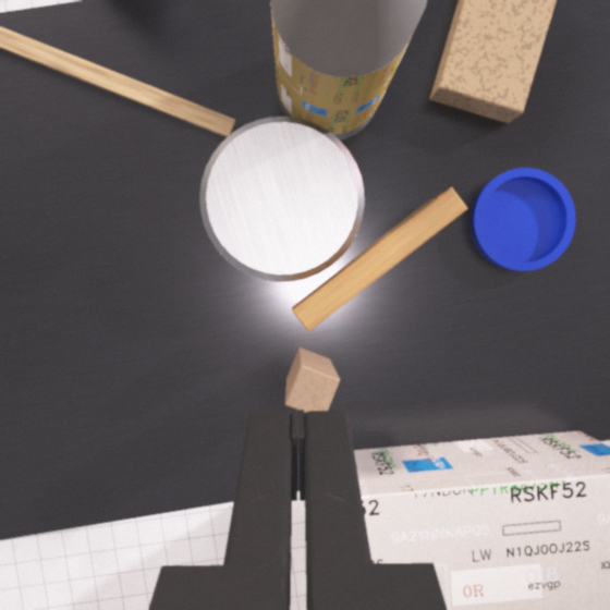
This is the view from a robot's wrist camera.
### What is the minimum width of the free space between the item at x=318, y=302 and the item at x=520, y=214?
Approximately 1.7 cm

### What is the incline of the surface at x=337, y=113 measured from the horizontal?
Approximately 90 deg

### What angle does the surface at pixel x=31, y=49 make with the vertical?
Approximately 90 deg

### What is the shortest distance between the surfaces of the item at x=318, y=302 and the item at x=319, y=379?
Approximately 1.4 cm

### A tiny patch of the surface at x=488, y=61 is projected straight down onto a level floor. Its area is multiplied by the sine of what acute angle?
Approximately 90 deg

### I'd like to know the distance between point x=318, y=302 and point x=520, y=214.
Approximately 13.7 cm

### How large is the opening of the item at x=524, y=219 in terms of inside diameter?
Approximately 4.8 cm

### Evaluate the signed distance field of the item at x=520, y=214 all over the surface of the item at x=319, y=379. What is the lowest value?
Approximately 10.6 cm

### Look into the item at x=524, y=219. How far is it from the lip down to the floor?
Approximately 0.7 cm

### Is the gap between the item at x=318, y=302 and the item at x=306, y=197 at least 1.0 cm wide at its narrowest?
No

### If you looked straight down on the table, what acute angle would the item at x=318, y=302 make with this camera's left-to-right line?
Approximately 38 deg

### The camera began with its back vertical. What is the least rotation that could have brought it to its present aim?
Approximately 87 deg

